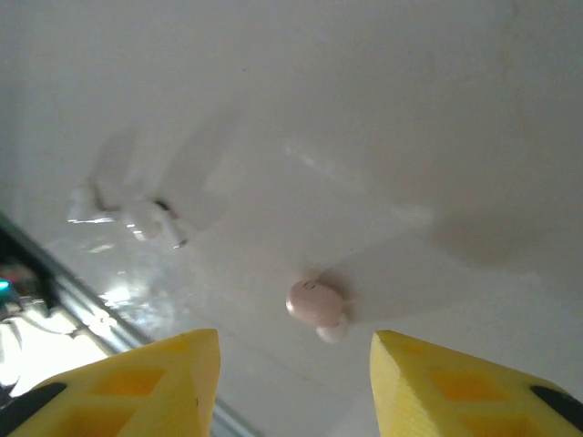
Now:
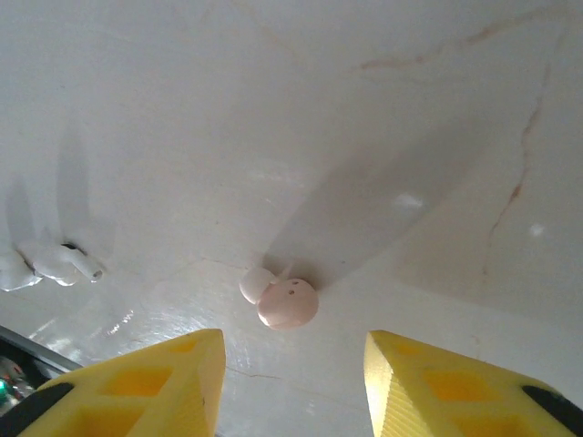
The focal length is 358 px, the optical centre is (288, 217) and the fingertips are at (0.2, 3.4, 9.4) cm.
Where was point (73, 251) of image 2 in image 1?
[165, 213]
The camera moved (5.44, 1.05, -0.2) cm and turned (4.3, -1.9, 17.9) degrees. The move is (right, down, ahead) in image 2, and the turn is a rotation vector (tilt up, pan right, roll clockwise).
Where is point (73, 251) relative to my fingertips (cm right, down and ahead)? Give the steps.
Same point in image 1: (165, 213)
Lens distortion: small
Without the rotation = (165, 213) rotated by (-4.3, 1.9, -17.9) degrees = (186, 275)
Parallax in x = 186 − 73 = 113 px
Pixels from centre = 186 − 288 = -102 px
Depth = (focal length × move right − pixels from centre × move ahead) ÷ parallax = (358 × 5.44 − (-102) × (-0.2)) ÷ 113 = (1947.52 − 20.4) ÷ 113 = 1927.12 ÷ 113 = 17.1 cm
Right of the camera ≈ -10.4 cm
Down from the camera ≈ 1.7 cm
From the fingertips = (right, down, depth) − fingertips = (-10.4, 1.7, 17.1) − (0.2, 3.4, 9.4) = (-10.6, -1.7, 7.7) cm
Between the fingers? no
